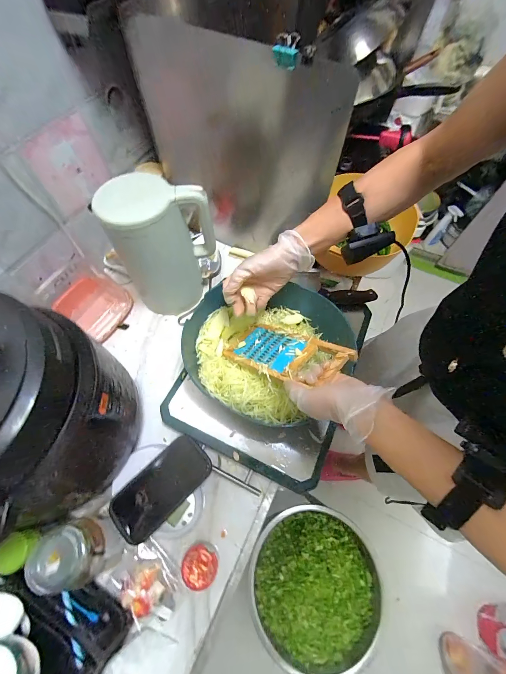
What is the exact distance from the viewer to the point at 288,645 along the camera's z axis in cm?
52.8

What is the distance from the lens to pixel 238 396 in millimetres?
458

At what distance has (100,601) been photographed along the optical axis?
0.406 metres

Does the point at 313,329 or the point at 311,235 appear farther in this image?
the point at 313,329

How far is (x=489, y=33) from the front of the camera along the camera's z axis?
3.355ft

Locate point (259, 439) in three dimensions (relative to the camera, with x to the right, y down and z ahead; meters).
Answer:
(0.011, 0.187, 0.499)

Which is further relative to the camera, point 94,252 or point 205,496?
point 94,252

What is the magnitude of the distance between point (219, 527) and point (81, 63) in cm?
83.2

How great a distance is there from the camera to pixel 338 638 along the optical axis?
0.524 m

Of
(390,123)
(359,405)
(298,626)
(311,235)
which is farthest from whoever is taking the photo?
(390,123)

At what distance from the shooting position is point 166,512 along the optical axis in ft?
1.375

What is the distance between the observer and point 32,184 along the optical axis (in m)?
0.491

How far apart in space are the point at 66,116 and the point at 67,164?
0.082m

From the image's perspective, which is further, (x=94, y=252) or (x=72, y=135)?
(x=94, y=252)

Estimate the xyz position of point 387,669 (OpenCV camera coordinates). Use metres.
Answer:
(0.452, 1.122, 0.917)

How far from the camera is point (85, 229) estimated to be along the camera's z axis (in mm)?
618

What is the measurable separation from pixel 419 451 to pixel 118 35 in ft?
2.434

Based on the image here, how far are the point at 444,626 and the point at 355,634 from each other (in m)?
0.762

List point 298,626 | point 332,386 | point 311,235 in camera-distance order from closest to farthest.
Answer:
point 332,386 → point 311,235 → point 298,626

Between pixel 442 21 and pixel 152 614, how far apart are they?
1867 millimetres

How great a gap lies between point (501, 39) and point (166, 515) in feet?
6.222

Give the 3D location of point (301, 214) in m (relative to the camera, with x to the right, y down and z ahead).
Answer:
(0.150, -0.378, 0.839)

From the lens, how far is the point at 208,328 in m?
0.532
